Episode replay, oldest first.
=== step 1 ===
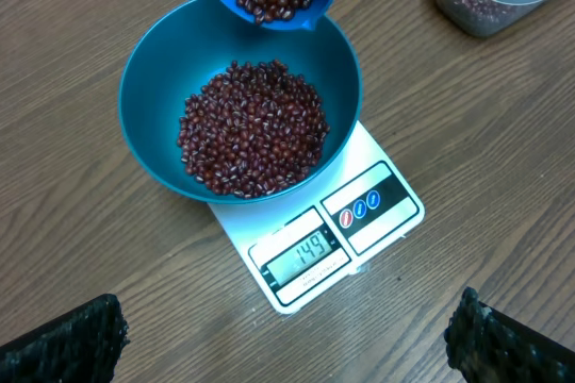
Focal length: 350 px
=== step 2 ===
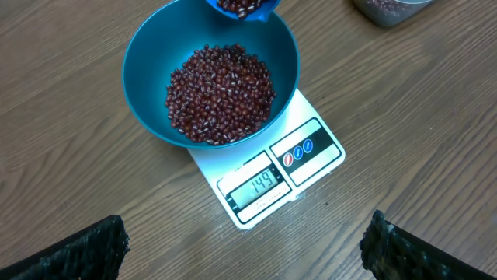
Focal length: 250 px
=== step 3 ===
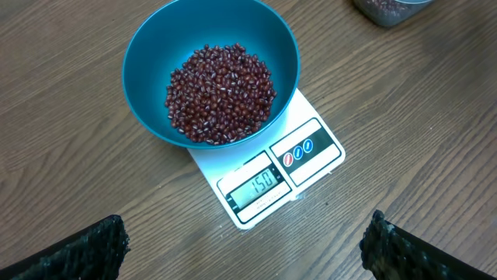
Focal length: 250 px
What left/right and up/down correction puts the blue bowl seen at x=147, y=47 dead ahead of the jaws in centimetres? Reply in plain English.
For the TCP to aim directly at the blue bowl seen at x=147, y=47, the required in-plane correction is 11 cm left and 4 cm up.
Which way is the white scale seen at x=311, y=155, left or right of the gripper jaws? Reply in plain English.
The lateral correction needed for the white scale seen at x=311, y=155 is to the right.
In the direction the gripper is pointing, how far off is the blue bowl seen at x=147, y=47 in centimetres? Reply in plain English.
In the pointing direction, the distance still to close between the jaws and the blue bowl seen at x=147, y=47 is 21 cm.
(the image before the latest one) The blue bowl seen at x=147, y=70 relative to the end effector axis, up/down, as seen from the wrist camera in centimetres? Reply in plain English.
In the end effector frame, the vertical misalignment between the approach axis and the blue bowl seen at x=147, y=70 is 2 cm up.
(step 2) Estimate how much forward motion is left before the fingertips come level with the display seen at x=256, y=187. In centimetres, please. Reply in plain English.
The remaining forward travel before the fingers are even with the display seen at x=256, y=187 is 16 cm.
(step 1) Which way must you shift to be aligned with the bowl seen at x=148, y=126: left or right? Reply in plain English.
Measured against the claw, the bowl seen at x=148, y=126 lies left.
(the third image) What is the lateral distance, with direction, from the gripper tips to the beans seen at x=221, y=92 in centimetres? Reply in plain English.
For the fingers to line up with the beans seen at x=221, y=92, the hand should shift 3 cm left.
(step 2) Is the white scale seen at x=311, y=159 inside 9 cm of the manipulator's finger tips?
no
